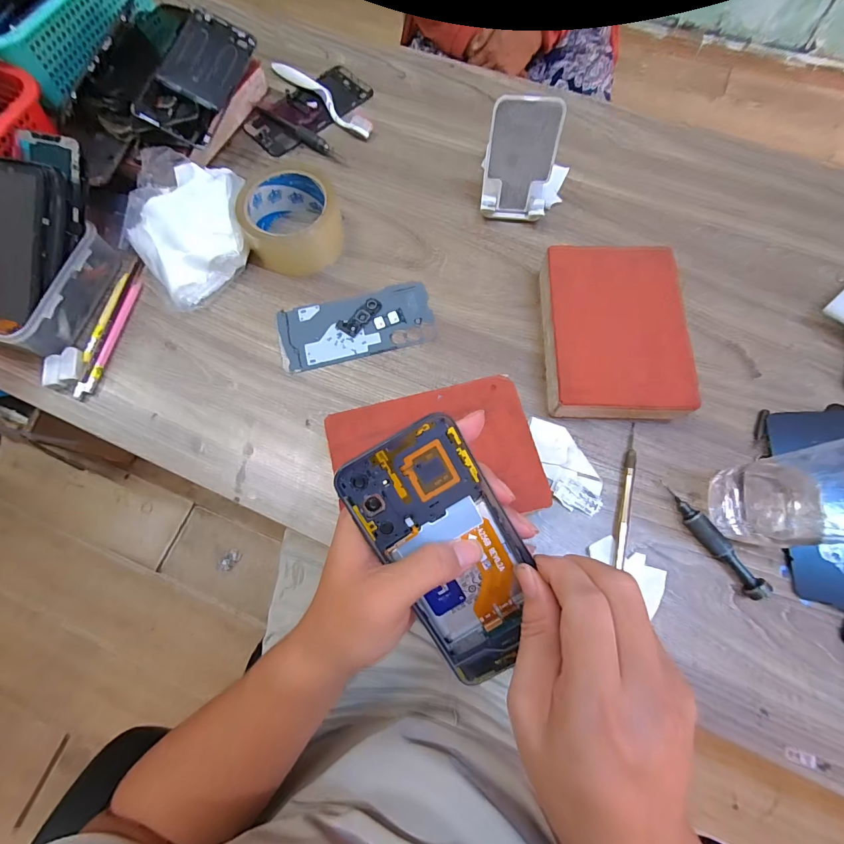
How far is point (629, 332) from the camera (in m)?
0.344
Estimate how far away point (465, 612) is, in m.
0.228
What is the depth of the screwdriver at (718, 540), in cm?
32.2
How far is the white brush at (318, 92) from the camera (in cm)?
49.1
